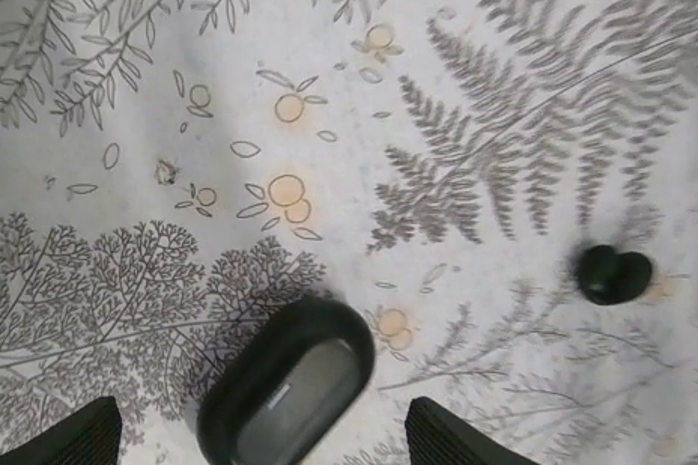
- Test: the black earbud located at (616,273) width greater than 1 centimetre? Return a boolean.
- True
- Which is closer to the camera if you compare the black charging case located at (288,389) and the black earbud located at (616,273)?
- The black charging case
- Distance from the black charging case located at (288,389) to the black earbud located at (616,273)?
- About 0.128 metres
